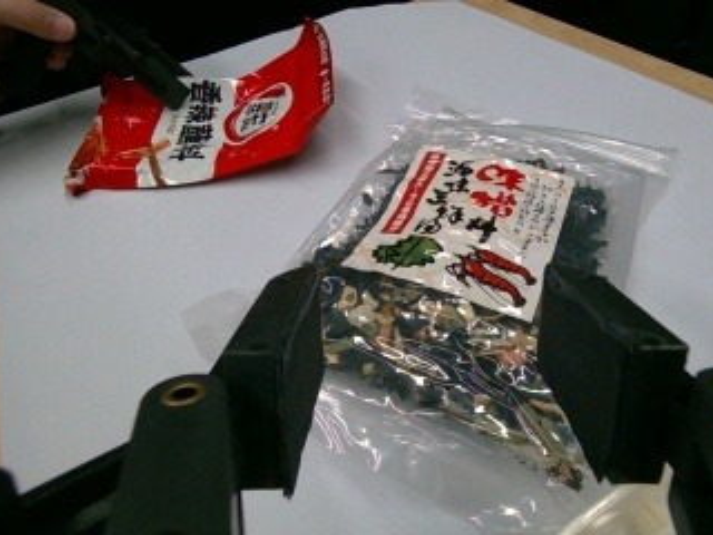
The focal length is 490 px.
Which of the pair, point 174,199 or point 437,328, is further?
point 174,199

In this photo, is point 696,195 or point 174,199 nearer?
point 696,195

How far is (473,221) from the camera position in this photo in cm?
26.1

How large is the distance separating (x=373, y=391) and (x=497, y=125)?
0.23 m

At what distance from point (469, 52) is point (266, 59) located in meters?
0.20

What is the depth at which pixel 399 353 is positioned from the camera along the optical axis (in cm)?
21.6

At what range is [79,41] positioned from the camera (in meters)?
0.38

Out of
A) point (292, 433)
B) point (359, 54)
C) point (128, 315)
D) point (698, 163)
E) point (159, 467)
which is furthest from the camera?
point (359, 54)

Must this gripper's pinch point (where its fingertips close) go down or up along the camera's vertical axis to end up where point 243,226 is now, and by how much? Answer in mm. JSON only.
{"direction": "up", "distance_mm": 34}

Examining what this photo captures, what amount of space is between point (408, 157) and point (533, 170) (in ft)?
0.26

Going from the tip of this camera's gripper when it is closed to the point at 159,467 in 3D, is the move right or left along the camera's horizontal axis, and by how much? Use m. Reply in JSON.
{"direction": "left", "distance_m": 0.038}

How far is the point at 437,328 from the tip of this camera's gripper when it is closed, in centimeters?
11.0

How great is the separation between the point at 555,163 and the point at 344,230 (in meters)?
0.14

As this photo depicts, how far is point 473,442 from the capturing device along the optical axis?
7.57 inches

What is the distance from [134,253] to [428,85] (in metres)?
0.28

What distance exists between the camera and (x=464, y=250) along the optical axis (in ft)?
0.81

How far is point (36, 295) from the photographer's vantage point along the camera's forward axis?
0.31 m

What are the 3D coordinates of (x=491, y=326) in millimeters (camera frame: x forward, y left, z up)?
(216, -61, -27)

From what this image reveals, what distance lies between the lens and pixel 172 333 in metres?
0.27

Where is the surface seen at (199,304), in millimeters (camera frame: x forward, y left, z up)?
(282, 89, -21)

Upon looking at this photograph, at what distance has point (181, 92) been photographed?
41.7 centimetres

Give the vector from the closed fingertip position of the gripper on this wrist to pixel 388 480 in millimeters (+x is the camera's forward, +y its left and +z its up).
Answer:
(86, 4, -81)

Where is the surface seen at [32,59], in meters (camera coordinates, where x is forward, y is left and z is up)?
(0.388, 0.247, 0.160)

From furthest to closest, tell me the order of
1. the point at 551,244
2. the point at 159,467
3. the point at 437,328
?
the point at 551,244 > the point at 437,328 > the point at 159,467

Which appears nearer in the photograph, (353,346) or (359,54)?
(353,346)

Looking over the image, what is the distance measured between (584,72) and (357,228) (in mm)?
278

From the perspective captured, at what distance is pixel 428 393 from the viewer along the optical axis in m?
0.20
